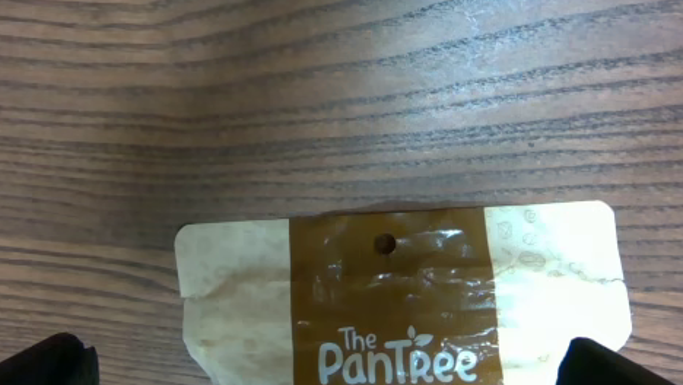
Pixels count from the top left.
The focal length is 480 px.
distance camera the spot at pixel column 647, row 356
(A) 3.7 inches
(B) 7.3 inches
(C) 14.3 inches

(B)

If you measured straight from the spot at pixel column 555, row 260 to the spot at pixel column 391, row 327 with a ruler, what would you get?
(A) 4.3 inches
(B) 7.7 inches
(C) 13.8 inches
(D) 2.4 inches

(D)

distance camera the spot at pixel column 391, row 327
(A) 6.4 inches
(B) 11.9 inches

(A)

